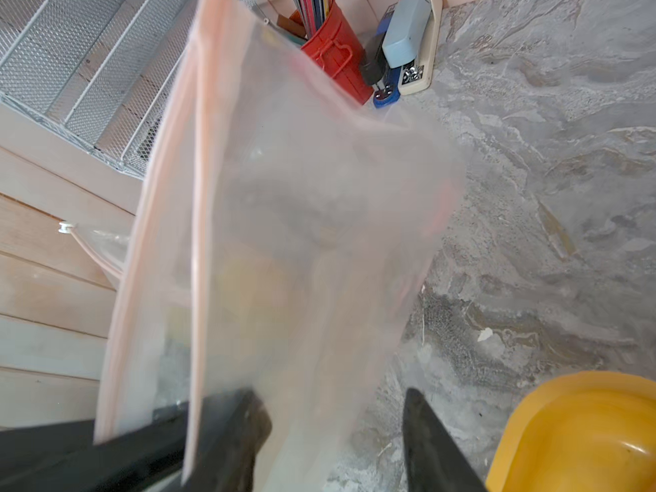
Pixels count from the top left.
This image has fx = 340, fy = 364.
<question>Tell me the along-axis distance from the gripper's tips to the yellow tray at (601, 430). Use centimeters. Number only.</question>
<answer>6.4</answer>
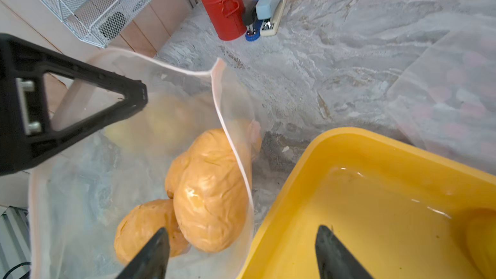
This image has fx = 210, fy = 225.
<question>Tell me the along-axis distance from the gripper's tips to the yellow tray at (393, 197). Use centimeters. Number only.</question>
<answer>13.2</answer>
